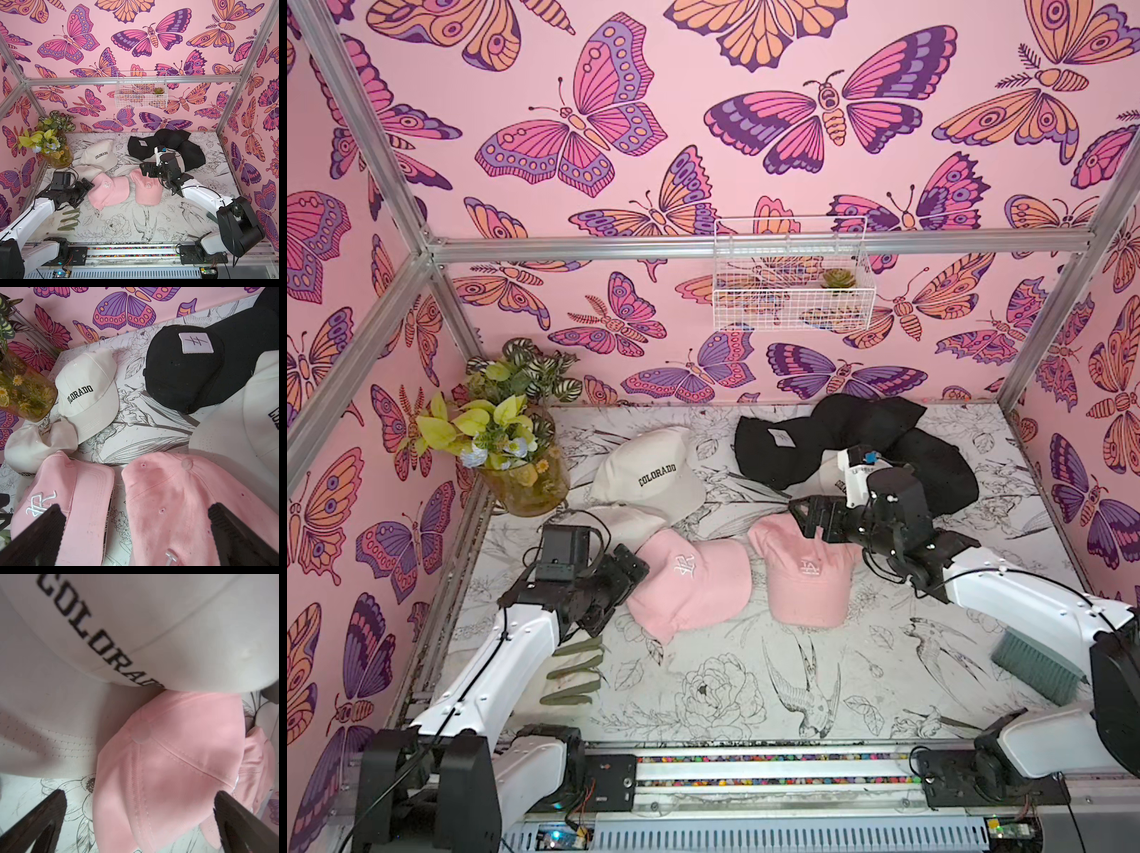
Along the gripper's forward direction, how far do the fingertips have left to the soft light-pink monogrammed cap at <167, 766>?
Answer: Estimated 1.1 inches.
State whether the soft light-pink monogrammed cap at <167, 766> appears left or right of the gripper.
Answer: It's right for the soft light-pink monogrammed cap at <167, 766>.
